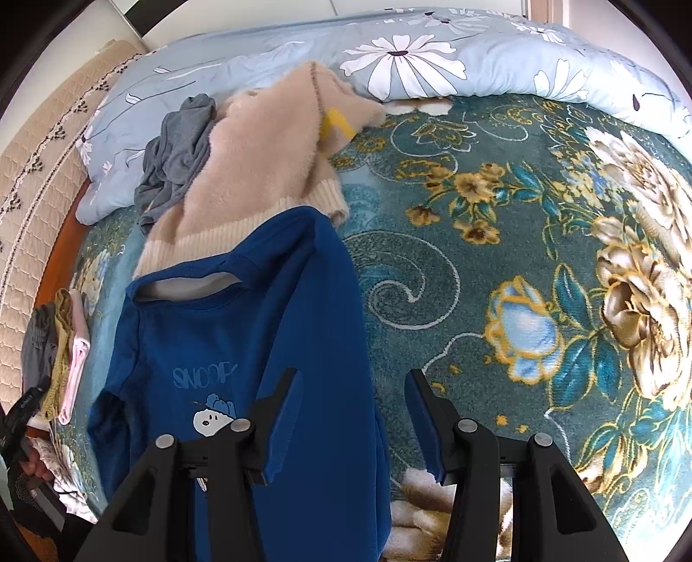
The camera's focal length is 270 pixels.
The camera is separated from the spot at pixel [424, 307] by 0.211 meters.
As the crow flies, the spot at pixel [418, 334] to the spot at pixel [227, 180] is 0.289 meters.
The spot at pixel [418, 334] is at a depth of 0.205 meters.
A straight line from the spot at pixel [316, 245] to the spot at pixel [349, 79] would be 0.285 meters long.
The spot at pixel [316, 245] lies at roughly 0.218 meters from the camera.
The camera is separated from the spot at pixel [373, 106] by 0.265 meters.
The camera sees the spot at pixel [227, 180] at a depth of 0.285 meters.
